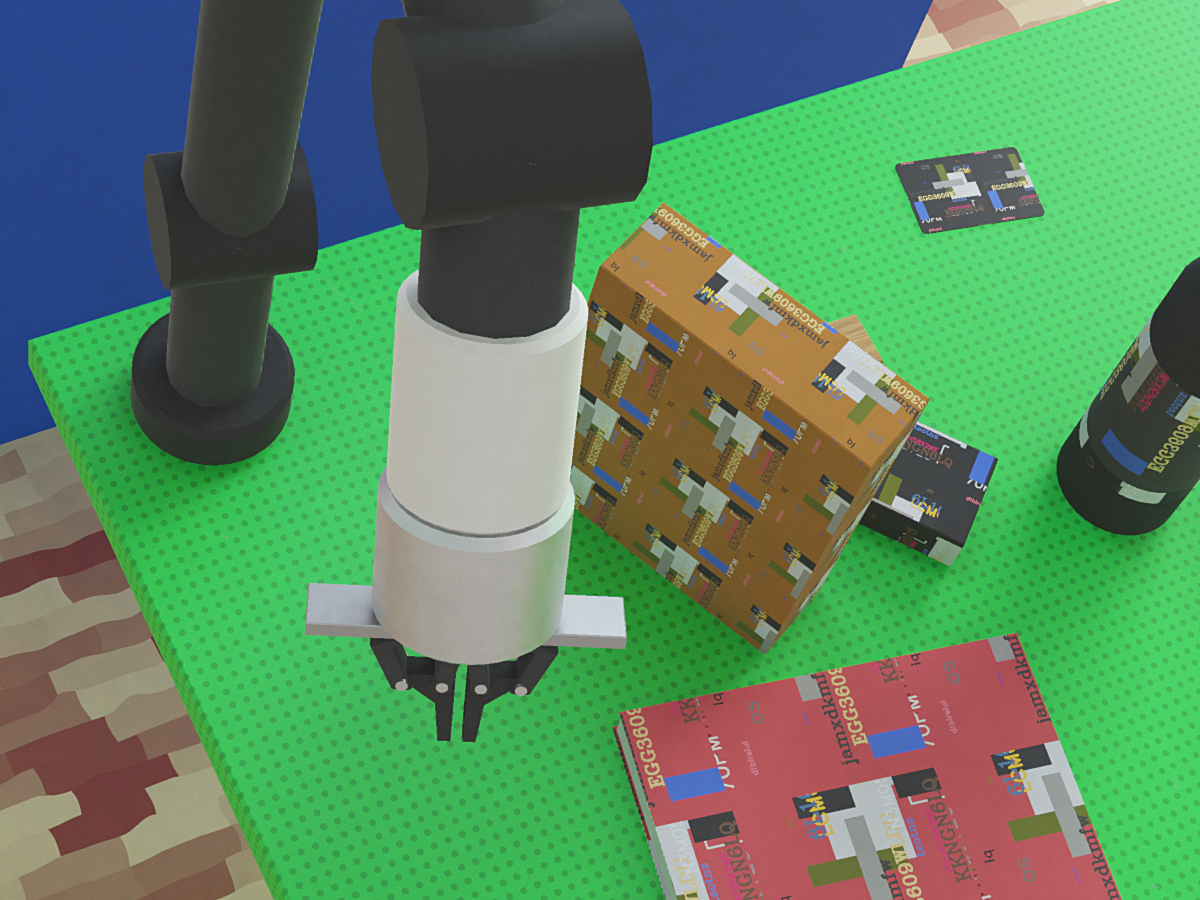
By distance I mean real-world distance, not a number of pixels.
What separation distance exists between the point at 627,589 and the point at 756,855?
0.17m

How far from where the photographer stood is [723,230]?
154.1 centimetres

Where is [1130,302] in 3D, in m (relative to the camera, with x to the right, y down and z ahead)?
(0.330, -0.092, 1.572)

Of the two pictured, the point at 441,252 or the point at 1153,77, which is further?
the point at 1153,77

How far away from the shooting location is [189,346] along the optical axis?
4.356ft

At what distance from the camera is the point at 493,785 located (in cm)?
133.3

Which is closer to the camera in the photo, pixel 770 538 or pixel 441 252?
pixel 441 252

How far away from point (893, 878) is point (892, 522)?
21.6 cm

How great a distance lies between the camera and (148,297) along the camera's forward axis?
202.5 centimetres

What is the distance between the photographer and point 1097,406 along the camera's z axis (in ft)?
4.73

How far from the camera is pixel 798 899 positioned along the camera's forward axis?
131.1 cm

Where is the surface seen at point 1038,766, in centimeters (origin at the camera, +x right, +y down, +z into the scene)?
(23.9, 17.2, 137.5)

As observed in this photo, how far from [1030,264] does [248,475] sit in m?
0.51

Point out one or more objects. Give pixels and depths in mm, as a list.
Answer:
- box (727,427): 1273 mm

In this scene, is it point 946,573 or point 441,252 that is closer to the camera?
point 441,252

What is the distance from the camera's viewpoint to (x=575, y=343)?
33.23 inches

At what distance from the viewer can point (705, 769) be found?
1338 millimetres

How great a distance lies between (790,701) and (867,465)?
0.646ft
